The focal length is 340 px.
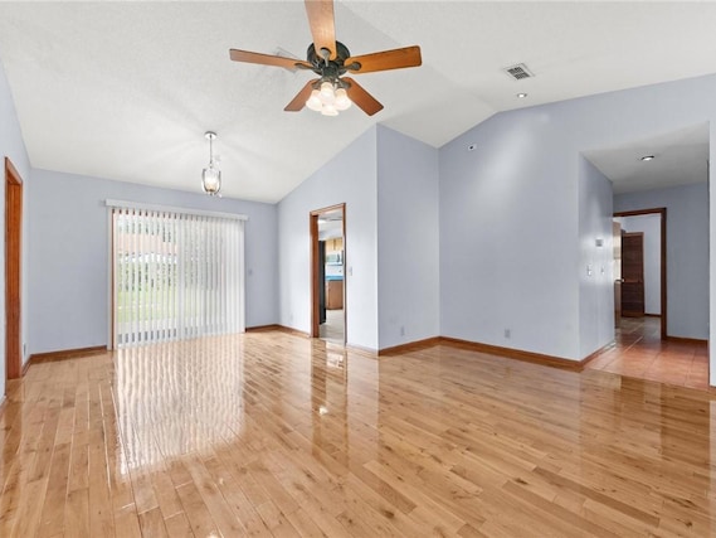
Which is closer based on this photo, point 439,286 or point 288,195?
point 439,286

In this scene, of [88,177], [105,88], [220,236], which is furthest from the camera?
[220,236]

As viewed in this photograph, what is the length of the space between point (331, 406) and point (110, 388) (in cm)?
238

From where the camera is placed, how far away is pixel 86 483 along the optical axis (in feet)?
6.38

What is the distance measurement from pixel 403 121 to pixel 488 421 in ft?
12.4

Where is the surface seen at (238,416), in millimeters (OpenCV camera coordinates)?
(-992, 1225, 2810)

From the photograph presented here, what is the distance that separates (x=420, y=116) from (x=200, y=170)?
11.2ft

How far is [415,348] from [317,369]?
167 centimetres

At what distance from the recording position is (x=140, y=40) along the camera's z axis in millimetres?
2846

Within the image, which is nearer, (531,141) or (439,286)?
(531,141)

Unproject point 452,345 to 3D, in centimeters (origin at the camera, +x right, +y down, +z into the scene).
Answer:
(148, 120, 523)

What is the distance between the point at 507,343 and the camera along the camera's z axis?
4686 millimetres

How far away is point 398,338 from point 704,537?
11.5ft

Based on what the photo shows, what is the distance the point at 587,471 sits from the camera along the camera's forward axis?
199 centimetres

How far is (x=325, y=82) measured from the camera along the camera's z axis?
239 centimetres

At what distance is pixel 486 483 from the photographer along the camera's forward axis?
1.89m

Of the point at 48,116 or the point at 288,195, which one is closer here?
the point at 48,116

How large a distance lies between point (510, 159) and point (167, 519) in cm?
509

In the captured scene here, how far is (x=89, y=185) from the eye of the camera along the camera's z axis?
5067mm

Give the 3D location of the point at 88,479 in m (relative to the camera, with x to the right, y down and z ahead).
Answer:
(-1.57, 1.22, 1.98)

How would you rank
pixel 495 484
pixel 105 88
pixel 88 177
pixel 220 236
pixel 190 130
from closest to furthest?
1. pixel 495 484
2. pixel 105 88
3. pixel 190 130
4. pixel 88 177
5. pixel 220 236

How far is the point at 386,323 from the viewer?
4.72m

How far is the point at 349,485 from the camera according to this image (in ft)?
6.20
